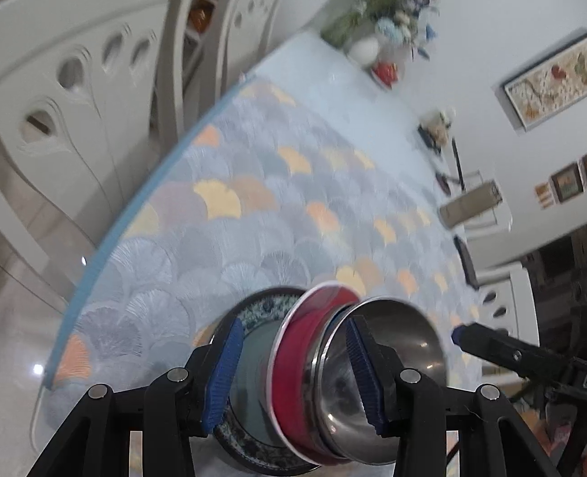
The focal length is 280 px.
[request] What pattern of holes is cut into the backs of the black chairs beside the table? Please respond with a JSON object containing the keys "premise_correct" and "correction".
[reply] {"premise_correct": false, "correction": "The chairs beside the table are white, not black; their backs have rounded cut-out openings."}
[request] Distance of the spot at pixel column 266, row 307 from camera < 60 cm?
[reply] yes
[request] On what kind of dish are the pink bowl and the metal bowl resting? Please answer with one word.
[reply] Plate
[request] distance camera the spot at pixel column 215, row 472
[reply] Its depth is about 16.7 cm.
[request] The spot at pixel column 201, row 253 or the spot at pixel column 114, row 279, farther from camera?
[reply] That's the spot at pixel column 201, row 253.
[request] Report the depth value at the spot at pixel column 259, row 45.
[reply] Roughly 65.6 cm from the viewpoint.
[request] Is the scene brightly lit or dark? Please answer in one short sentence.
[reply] The scene is brightly lit.
